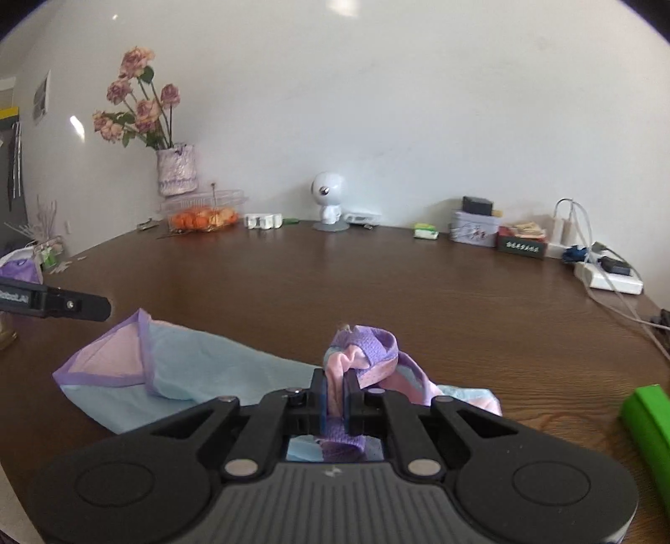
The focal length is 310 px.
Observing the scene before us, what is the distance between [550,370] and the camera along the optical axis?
24.5 centimetres

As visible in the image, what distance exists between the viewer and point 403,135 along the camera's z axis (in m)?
0.63

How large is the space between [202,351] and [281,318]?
0.322ft

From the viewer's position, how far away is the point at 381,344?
166 mm

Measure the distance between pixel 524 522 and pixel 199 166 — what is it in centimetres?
104.5

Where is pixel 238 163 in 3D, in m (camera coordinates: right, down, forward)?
(-0.274, -0.401, 0.804)

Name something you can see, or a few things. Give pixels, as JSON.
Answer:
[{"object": "pale-blue mesh garment", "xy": [218, 368]}]

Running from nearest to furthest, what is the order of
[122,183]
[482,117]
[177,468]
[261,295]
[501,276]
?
[177,468] < [261,295] < [501,276] < [482,117] < [122,183]

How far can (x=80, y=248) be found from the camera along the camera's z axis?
1.39 metres

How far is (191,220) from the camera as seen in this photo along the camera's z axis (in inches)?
28.15

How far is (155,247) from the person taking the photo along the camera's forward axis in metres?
0.63

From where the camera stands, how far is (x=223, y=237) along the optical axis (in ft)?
2.20

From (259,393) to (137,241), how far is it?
0.70m

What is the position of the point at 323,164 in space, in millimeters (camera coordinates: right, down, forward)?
(-27, -348, 729)

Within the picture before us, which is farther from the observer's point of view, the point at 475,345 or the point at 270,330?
the point at 270,330

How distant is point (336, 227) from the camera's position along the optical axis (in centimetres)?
68.8

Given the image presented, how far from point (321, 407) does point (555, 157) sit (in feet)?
2.46
